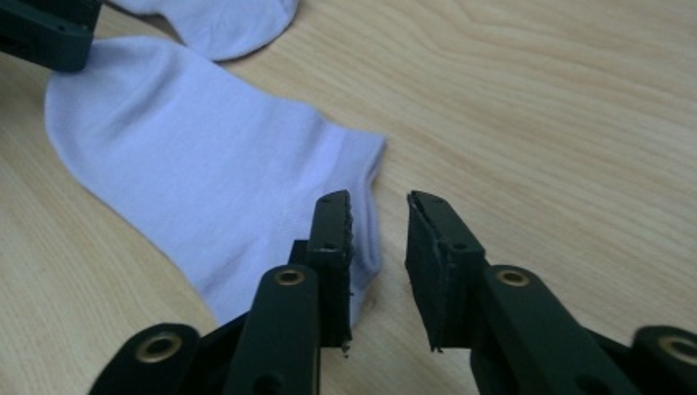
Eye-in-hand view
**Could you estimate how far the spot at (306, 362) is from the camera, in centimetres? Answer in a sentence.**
The estimated depth of the spot at (306, 362) from the camera is 4.9 cm.

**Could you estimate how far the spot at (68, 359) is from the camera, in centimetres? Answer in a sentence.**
The estimated depth of the spot at (68, 359) from the camera is 12.6 cm.

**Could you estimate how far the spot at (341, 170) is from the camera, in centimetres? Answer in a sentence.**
The estimated depth of the spot at (341, 170) from the camera is 13.6 cm.

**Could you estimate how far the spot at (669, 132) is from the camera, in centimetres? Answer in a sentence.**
The estimated depth of the spot at (669, 132) from the camera is 13.8 cm.

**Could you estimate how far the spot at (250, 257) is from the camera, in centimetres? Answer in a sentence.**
The estimated depth of the spot at (250, 257) from the camera is 12.0 cm.

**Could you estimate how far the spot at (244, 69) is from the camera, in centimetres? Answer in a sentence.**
The estimated depth of the spot at (244, 69) from the camera is 17.8 cm.

